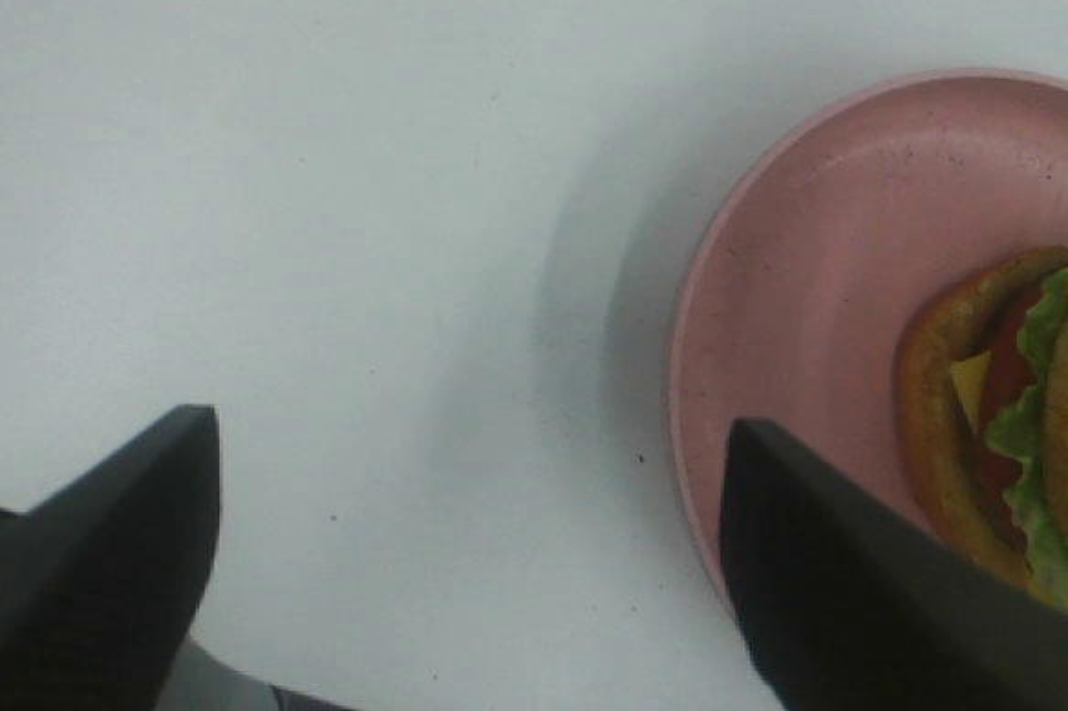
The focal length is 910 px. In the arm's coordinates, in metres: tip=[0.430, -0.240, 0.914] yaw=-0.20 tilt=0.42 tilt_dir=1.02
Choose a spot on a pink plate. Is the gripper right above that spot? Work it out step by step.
Pink plate: pixel (796, 293)
Going straight down, the gripper lands at: (402, 378)
Error right in the picture ≈ 0.116 m
Error up in the picture ≈ 0.027 m
Picture right, in the arm's axes = (cos(yaw), sin(yaw)) = (cos(-0.20), sin(-0.20)) = (0.980, -0.199)
Picture up, in the arm's axes = (-sin(yaw), cos(yaw)) = (0.199, 0.980)
Move = error right × picture right + error up × picture up = 0.116 × (0.980, -0.199) + 0.027 × (0.199, 0.980) = (0.119, 0.003) m
Target = tip + move = (0.430, -0.240) + (0.119, 0.003) = (0.549, -0.237) m
Length of the move = √(0.119² + 0.003²) = 0.119 m
Lined up (within 0.02 m)? 0.119 ≥ 0.02, so no
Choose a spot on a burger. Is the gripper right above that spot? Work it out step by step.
Burger: pixel (995, 419)
Going straight down, the gripper lands at: (402, 378)
Error right in the picture ≈ 0.136 m
Error up in the picture ≈ -0.001 m
Picture right, in the arm's axes = (cos(yaw), sin(yaw)) = (cos(-0.20), sin(-0.20)) = (0.980, -0.199)
Picture up, in the arm's axes = (-sin(yaw), cos(yaw)) = (0.199, 0.980)
Move = error right × picture right + error up × picture up = 0.136 × (0.980, -0.199) + (-0.001) × (0.199, 0.980) = (0.133, -0.028) m
Target = tip + move = (0.430, -0.240) + (0.133, -0.028) = (0.563, -0.268) m
Length of the move = √(0.133² + (-0.028)²) = 0.136 m
Lined up (within 0.02 m)? 0.136 ≥ 0.02, so no
